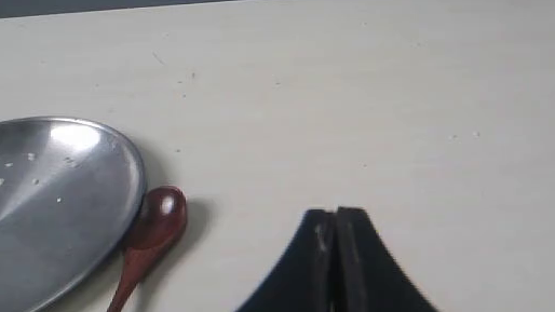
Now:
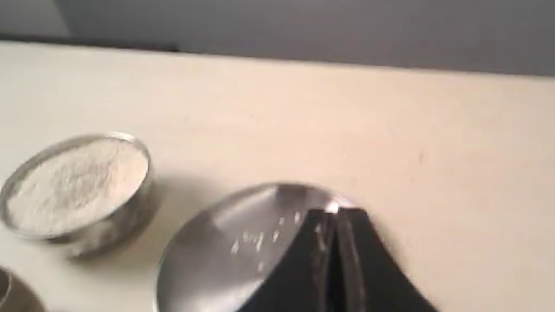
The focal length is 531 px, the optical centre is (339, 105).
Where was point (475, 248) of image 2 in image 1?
[257, 141]
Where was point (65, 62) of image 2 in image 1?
out of view
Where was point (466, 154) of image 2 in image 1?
[244, 66]
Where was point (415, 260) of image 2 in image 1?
[188, 165]
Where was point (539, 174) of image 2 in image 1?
[319, 69]
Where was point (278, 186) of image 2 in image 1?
[3, 126]
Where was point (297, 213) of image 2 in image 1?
[31, 148]
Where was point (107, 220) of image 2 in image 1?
out of view
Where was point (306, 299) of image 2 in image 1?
on the gripper
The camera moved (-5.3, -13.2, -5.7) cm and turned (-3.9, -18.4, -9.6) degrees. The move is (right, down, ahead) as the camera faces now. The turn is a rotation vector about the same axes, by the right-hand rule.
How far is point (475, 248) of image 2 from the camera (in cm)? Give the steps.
Same point in image 1: (257, 141)
Lens distortion: small
With the camera's turn undone = (257, 141) rotated by (3.9, 18.4, 9.6) degrees = (426, 105)
Parallax in y = 105 - 248 = -143 px
Pixels from centre = 105 - 105 = 0 px
Depth = (focal length * move down - pixels from centre * move ahead) / parallax = (531 * (-13.2) - 0 * (-5.7)) / (-143) = (-7009.2 - 0) / (-143) = -7009.2 / (-143) = 49.0 cm
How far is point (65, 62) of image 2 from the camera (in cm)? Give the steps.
Same point in image 1: out of view, so can't triangulate
Estimated depth ≈ 85.0 cm
